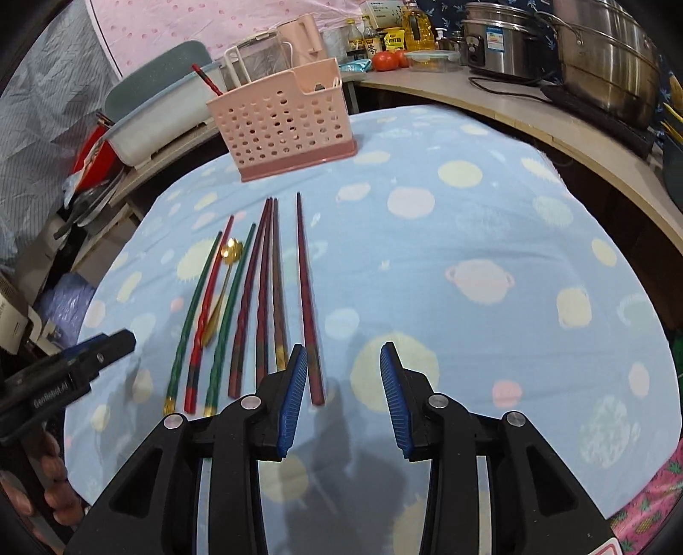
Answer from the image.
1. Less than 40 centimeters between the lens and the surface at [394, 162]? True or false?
True
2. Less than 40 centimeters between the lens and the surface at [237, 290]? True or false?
True
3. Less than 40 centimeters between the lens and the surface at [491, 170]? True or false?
True
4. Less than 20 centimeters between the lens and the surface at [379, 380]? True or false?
True
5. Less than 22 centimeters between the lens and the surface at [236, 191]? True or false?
False
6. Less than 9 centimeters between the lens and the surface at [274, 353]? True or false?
False
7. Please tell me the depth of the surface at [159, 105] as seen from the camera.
It's 46.2 centimeters away.
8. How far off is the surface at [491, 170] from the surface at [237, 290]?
approx 30.6 centimeters
